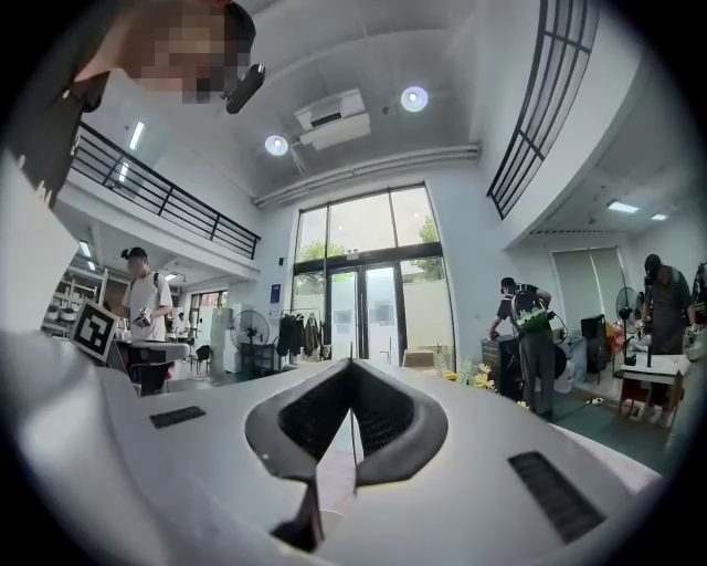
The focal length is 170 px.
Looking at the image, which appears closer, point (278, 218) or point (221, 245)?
point (221, 245)

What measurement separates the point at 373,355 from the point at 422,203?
11.220 ft

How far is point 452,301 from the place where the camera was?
2653mm

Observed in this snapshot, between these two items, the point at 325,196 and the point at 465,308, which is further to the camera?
the point at 325,196

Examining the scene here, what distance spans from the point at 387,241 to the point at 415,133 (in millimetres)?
2935

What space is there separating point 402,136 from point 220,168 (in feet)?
15.17

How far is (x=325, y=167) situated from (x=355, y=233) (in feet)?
6.99

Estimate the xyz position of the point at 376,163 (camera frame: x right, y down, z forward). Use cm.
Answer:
(53.0, -262.1, 331.2)

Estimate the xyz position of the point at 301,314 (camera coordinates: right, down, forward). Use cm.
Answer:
(-107.4, 75.0, 331.3)

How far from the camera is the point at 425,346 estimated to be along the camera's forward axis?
2.73m

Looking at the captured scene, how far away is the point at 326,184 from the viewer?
3.82 metres

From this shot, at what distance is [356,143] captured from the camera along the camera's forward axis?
3537mm

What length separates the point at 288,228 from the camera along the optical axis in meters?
4.07

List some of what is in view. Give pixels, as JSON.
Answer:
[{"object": "person", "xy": [535, 338]}]

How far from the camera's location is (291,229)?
403.3 centimetres

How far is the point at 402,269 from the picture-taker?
3234mm

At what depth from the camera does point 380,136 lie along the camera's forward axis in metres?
3.35

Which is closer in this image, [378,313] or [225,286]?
[378,313]
